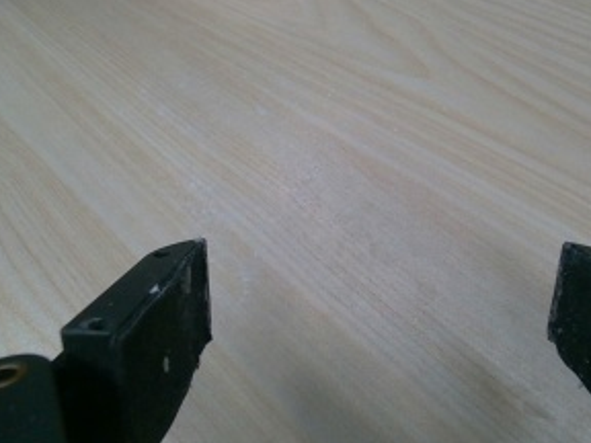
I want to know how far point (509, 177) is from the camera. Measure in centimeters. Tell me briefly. Depth: 15 cm.
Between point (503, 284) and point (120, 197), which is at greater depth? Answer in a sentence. That would be point (120, 197).
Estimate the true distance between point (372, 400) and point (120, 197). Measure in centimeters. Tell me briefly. 11 cm or so.
